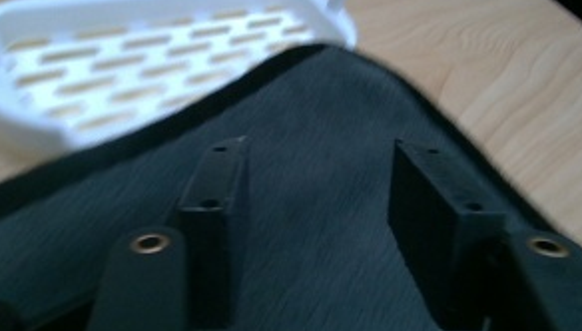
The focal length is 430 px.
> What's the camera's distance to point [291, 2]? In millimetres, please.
Roughly 227 millimetres from the viewpoint.
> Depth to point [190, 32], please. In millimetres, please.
Its depth is about 196 millimetres.
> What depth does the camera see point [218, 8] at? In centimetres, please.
Point [218, 8] sits about 20.9 centimetres away.
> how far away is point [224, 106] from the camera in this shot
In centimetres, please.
Maybe 16.7 centimetres.
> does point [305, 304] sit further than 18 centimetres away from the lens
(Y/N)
N.
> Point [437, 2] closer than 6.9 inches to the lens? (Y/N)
N.
